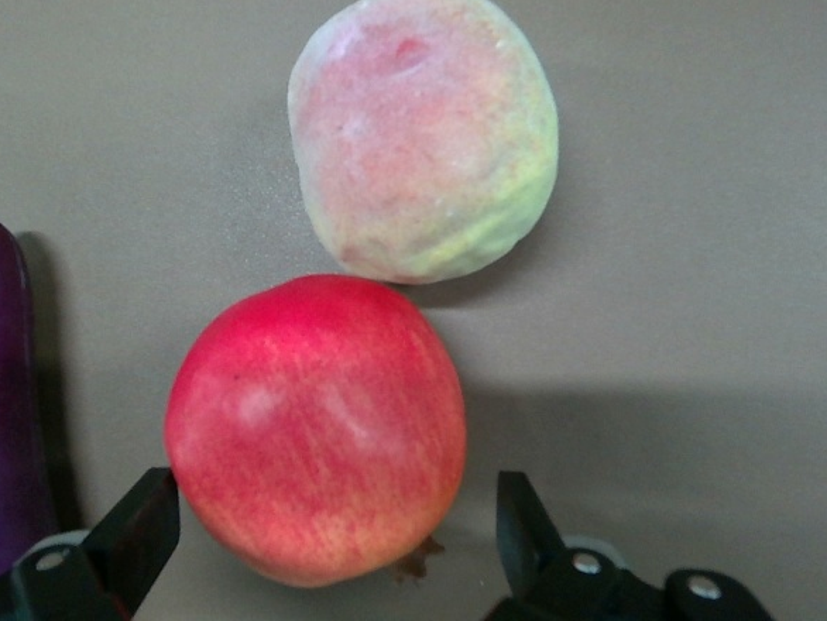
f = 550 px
finger-to-peach gap: 106 mm
wrist-cam end effector alignment to the red fruit near (315, 422): 4 mm to the left, then 35 mm up
